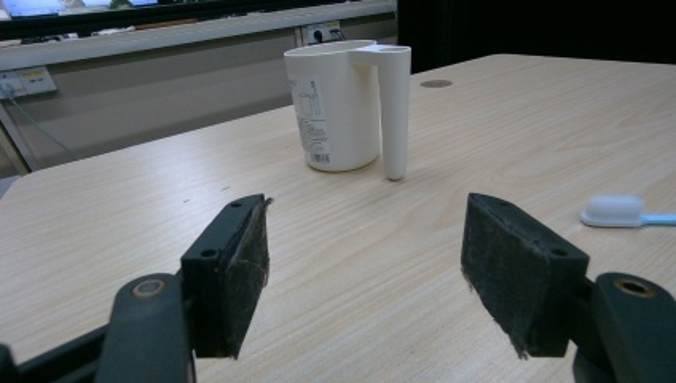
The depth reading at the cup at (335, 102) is 26.4 centimetres.
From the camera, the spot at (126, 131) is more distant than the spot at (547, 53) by 32.3 centimetres.
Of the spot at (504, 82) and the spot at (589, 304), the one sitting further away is the spot at (504, 82).
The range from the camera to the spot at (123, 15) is 94.4 centimetres.
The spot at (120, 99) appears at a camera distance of 138.9 centimetres.
